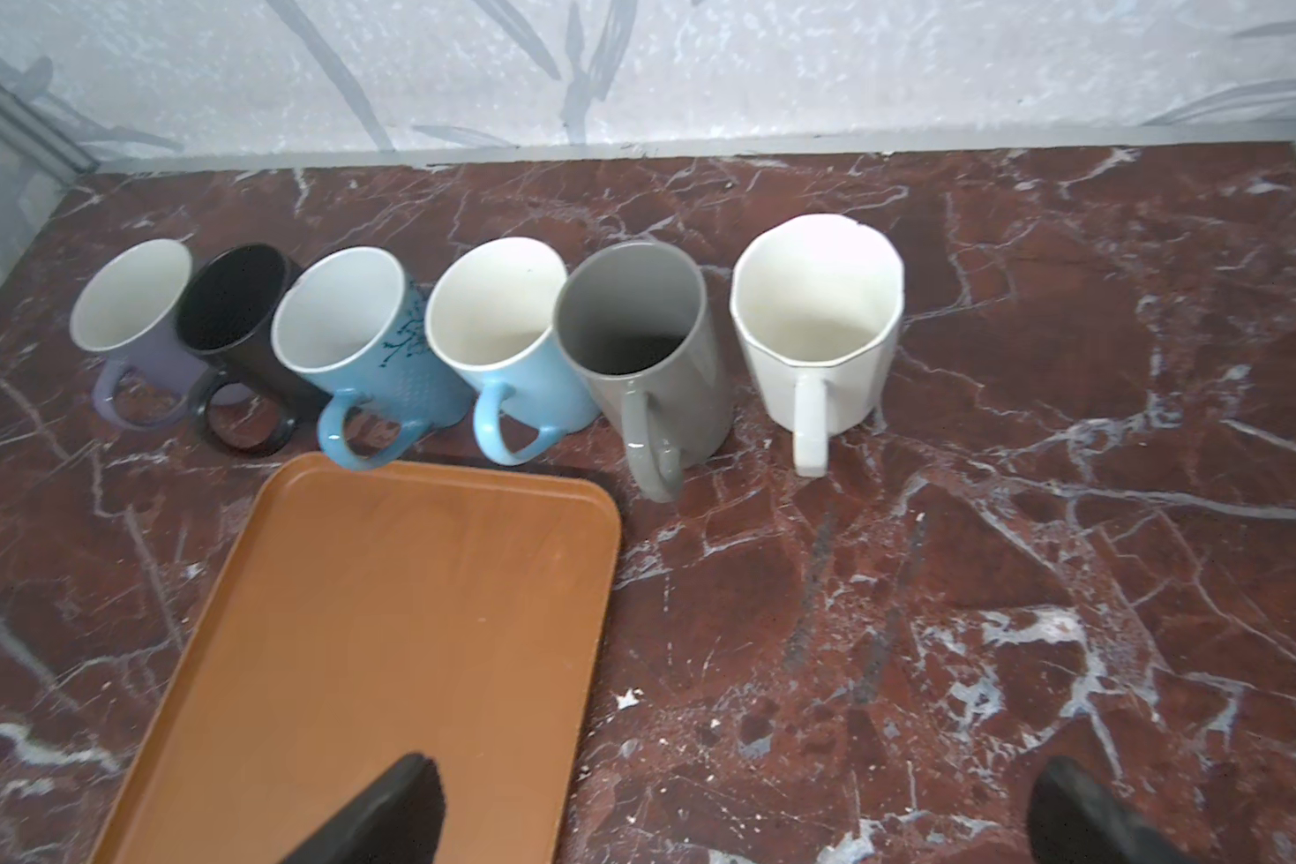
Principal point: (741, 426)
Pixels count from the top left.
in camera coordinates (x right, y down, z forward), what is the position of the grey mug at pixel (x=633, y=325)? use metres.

(-0.055, -0.065, 0.355)

